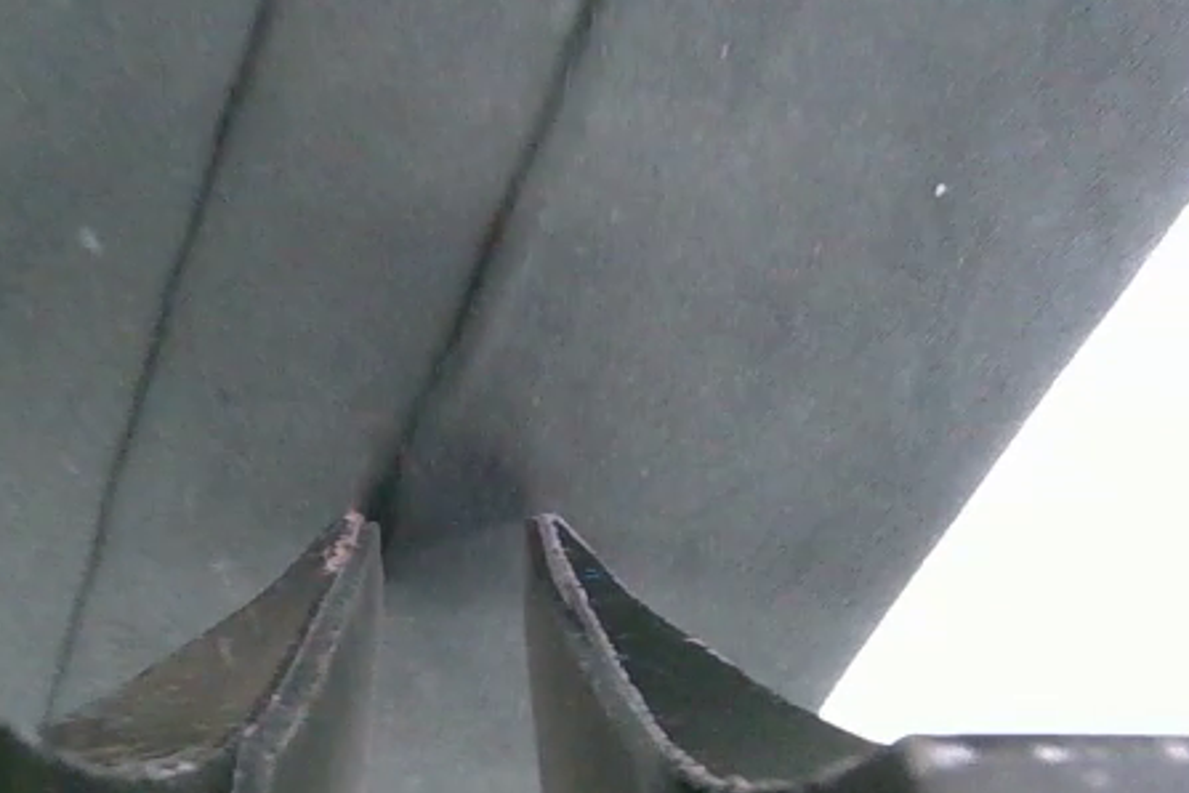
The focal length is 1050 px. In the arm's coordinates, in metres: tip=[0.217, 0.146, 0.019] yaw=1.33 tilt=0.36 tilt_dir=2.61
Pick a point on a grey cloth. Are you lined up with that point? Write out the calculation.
Grey cloth: at (131, 168)
Spot straight below the gripper: (442, 503)
Offset right in the picture ≈ -0.037 m
Offset up in the picture ≈ 0.054 m
Picture right, in the arm's axes = (cos(yaw), sin(yaw)) = (cos(1.33), sin(1.33)) = (0.238, 0.971)
Picture up, in the arm's axes = (-sin(yaw), cos(yaw)) = (-0.971, 0.238)
Move = offset right × picture right + offset up × picture up = -0.037 × (0.238, 0.971) + 0.054 × (-0.971, 0.238) = (-0.061, -0.023) m
New position = tip + move = (0.217, 0.146) + (-0.061, -0.023) = (0.156, 0.123) m
Distance to move = √((-0.061)² + (-0.023)²) = 0.065 m
Lined up (within 0.02 m)? 0.065 ≥ 0.02, so no
